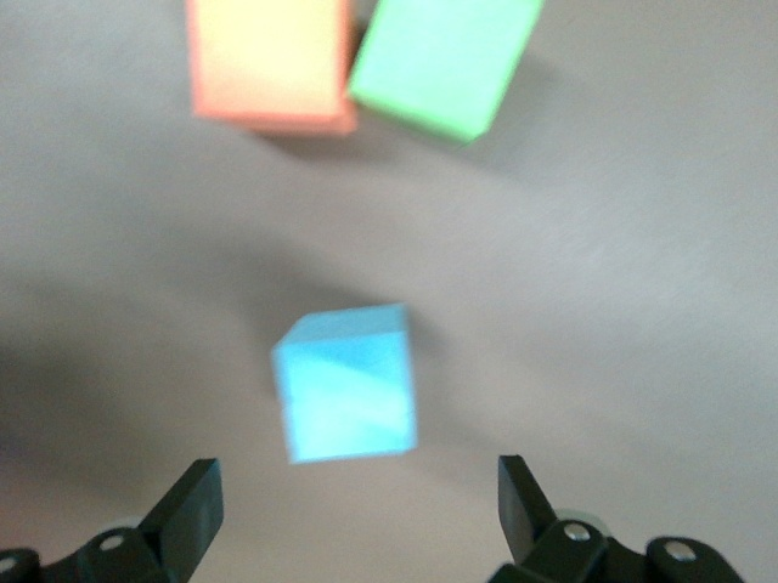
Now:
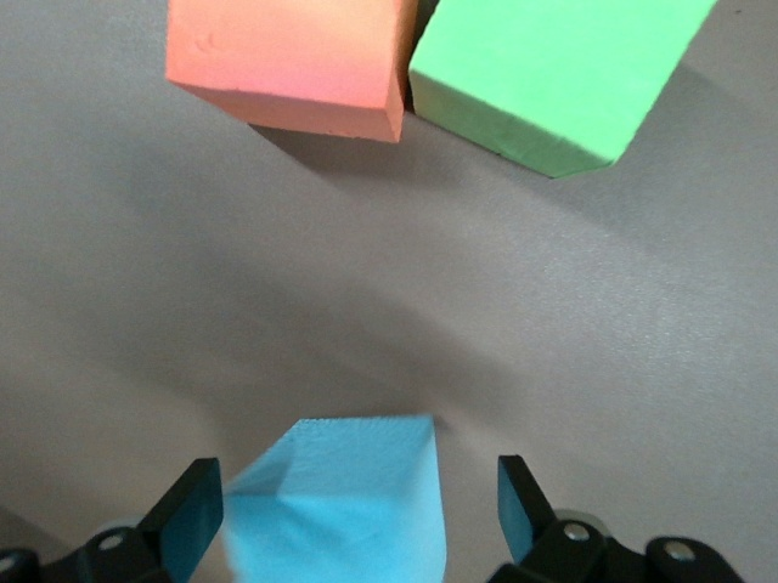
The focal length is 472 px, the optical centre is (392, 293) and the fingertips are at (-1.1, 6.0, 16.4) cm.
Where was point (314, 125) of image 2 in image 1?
[293, 127]
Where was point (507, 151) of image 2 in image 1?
[423, 132]
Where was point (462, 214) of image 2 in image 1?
[401, 180]
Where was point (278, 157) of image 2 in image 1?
[269, 151]
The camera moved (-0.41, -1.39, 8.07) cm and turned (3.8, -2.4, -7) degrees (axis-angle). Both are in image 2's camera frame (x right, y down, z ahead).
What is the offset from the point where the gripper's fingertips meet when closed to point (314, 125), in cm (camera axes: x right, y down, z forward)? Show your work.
Match in image 1: (293, 127)
Lens distortion: small
Corrected for the turn = (293, 127) rotated by (-3.8, 2.4, 7) degrees = (334, 153)
Shift in y = 153 - 125 = 28 px
Pixels from centre = 153 - 293 = -140 px
Depth = (focal length * move down - pixels from centre * move ahead) / shift = (472 * (-1.39) - (-140) * 8.07) / 28 = (-656.08 - (-1129.8)) / 28 = 473.72 / 28 = 16.9 cm
Right of the camera = (x - centre x) * depth / focal length = (314 - 392) * 16.9 / 472 = -2.8 cm
Down from the camera = (y - centre y) * depth / focal length = (125 - 293) * 16.9 / 472 = -6.0 cm
Offset = (right, down, depth) - fingertips = (-2.8, -6.0, 16.9) - (-1.1, 6.0, 16.4) = (-1.7, -12.0, 0.5) cm
Between the fingers? no
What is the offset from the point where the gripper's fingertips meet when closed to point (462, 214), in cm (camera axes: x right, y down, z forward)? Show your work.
Match in image 1: (401, 180)
Lens distortion: small
Corrected for the turn = (401, 180) rotated by (-3.8, 2.4, 7) degrees = (432, 215)
Shift in x = 432 - 462 = -30 px
Pixels from centre = 432 - 392 = 40 px
Depth = (focal length * move right - pixels from centre * move ahead) / shift = (472 * (-0.41) - 40 * 8.07) / (-30) = (-193.52 - 322.8) / (-30) = -516.32 / (-30) = 17.2 cm
Right of the camera = (x - centre x) * depth / focal length = (462 - 392) * 17.2 / 472 = 2.6 cm
Down from the camera = (y - centre y) * depth / focal length = (214 - 293) * 17.2 / 472 = -2.9 cm
Offset = (right, down, depth) - fingertips = (2.6, -2.9, 17.2) - (-1.1, 6.0, 16.4) = (3.7, -8.9, 0.8) cm
Between the fingers? no
